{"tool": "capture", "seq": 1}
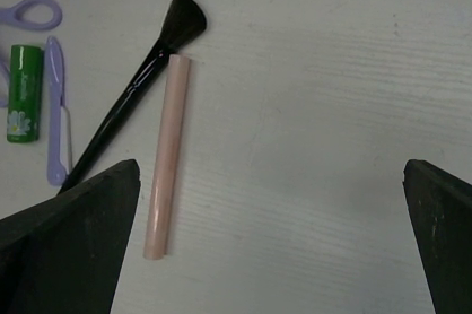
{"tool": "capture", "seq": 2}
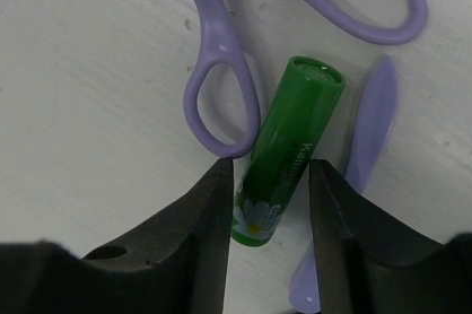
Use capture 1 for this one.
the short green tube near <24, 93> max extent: 2.6 in
